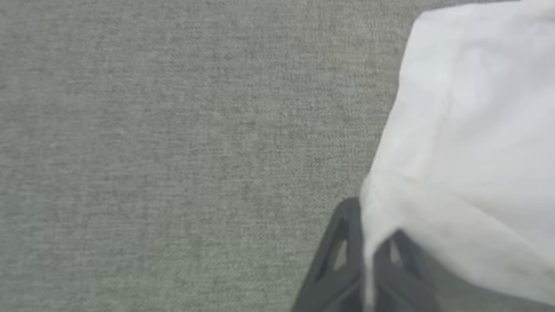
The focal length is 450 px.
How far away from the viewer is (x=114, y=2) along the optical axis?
0.641 feet

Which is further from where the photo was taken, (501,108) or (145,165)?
(145,165)

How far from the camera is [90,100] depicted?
0.175 meters

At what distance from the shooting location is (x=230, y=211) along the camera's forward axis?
5.81 inches

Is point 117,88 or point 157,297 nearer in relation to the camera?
point 157,297

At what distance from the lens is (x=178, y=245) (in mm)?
147

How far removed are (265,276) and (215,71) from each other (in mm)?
77

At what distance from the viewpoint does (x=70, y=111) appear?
17.4 cm

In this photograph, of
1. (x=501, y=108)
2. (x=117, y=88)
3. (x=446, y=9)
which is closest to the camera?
(x=501, y=108)

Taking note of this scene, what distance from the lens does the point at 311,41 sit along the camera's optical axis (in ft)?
0.555

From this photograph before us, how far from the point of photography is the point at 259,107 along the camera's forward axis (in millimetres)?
161

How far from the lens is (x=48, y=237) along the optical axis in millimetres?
156

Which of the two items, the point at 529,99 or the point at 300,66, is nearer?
the point at 529,99

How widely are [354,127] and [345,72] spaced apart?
0.074 ft

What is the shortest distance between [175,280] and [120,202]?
0.106 ft

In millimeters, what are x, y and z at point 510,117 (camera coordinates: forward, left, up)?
(133, -74, 13)

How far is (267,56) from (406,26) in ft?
0.173

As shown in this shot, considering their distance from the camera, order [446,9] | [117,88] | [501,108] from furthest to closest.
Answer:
[117,88] > [446,9] > [501,108]

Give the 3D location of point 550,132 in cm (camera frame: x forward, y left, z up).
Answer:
(12.8, -8.6, 0.8)

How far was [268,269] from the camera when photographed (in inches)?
5.45

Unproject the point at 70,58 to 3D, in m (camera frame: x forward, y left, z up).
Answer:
(0.186, 0.074, 0.036)

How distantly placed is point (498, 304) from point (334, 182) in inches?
2.51

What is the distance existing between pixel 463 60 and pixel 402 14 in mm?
38
